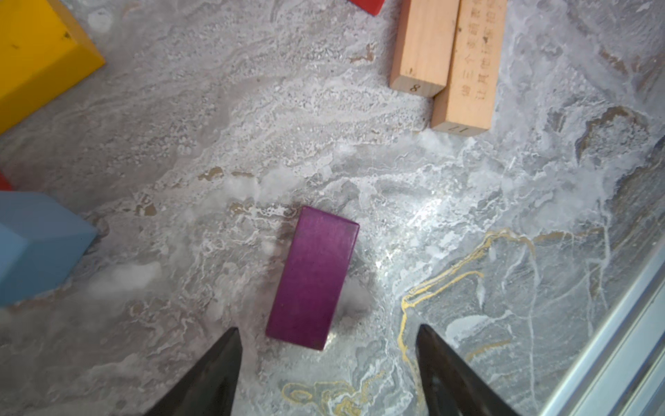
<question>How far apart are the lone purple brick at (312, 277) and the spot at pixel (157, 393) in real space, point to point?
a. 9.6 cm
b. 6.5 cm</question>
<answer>a</answer>
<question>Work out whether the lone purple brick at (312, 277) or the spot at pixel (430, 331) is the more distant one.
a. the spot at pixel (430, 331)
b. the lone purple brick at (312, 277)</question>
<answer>b</answer>
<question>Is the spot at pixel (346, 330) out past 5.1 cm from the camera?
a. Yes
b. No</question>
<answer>a</answer>
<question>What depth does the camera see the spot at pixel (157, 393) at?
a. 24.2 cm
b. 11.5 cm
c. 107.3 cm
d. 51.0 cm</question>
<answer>b</answer>
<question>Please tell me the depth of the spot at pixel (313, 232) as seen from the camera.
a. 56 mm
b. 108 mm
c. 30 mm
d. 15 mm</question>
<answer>b</answer>
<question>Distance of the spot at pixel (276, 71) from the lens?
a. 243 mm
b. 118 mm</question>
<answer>b</answer>
